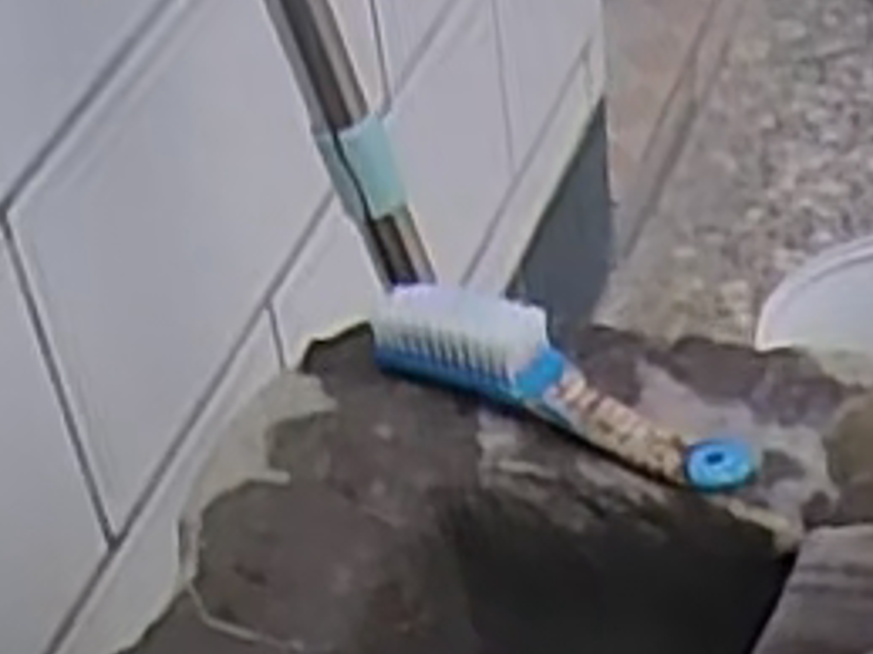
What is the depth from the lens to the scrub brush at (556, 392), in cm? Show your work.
Edge pixels: (374, 308), (759, 463)
True size across the line of sight ≈ 14.9 cm
Size in the image = √((759 − 374)² + (463 − 308)²) = 415 px
Focal length ≈ 1960 px
Depth = focal length × true size / size in the image = 1960 × 14.9 / 415 = 70.4 cm
